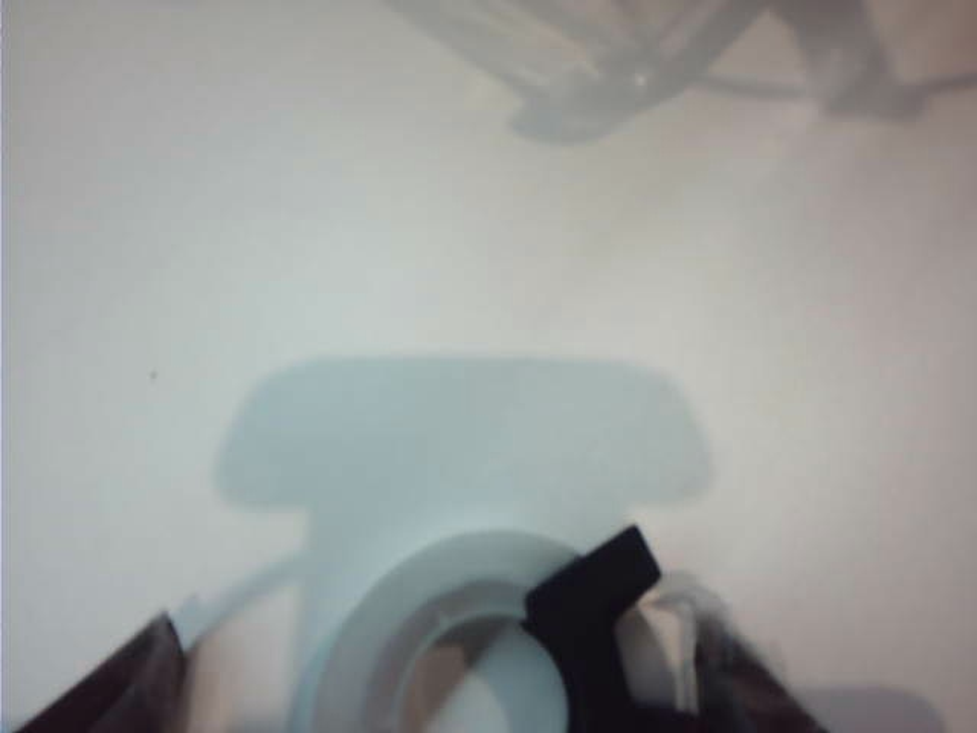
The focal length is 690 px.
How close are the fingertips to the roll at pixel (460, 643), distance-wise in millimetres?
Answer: 13 millimeters
